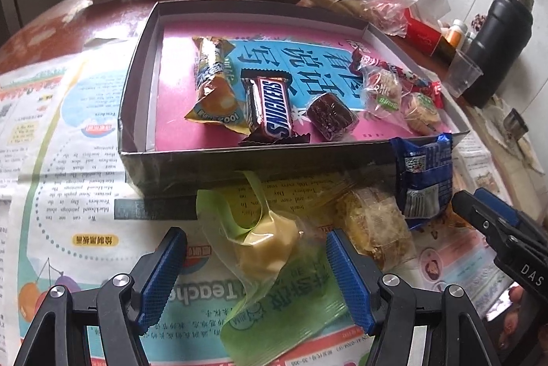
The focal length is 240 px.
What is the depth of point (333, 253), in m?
0.104
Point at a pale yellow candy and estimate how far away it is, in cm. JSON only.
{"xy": [264, 252], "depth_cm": 9.7}
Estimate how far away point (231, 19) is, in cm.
25.1
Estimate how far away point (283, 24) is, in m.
0.272
